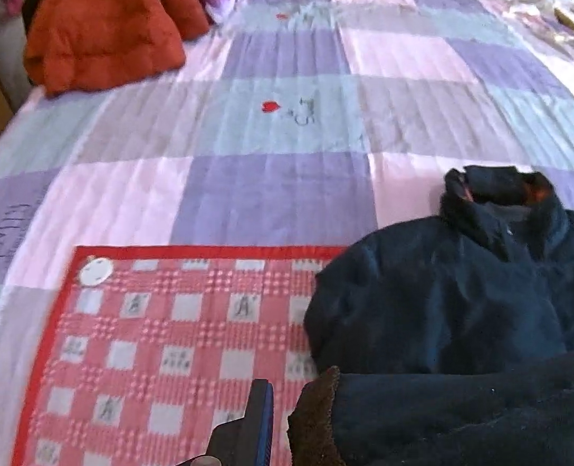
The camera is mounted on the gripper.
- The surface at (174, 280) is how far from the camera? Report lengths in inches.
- ~15.9 inches
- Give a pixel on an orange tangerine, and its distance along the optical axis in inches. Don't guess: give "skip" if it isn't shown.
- skip
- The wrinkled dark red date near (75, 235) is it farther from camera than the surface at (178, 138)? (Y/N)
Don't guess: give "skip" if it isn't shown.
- skip
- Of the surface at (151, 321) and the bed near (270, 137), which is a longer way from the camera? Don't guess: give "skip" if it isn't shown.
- the bed near (270, 137)
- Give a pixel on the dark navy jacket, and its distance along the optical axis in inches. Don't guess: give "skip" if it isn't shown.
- (493, 290), 13.4 inches
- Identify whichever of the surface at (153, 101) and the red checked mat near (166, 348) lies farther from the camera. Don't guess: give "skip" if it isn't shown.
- the surface at (153, 101)
